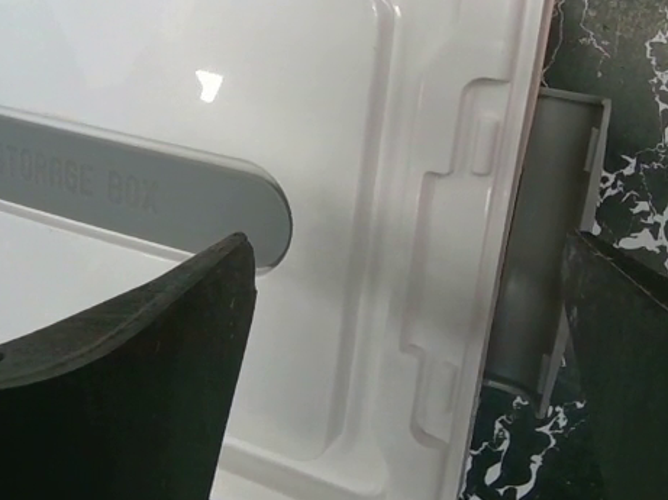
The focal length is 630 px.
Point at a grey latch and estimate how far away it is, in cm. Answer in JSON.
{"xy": [562, 163], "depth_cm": 19.9}
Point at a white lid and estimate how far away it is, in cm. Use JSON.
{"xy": [260, 12], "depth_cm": 18.9}
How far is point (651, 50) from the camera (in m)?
0.30
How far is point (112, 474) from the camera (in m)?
0.08
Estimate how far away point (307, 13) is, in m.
0.18
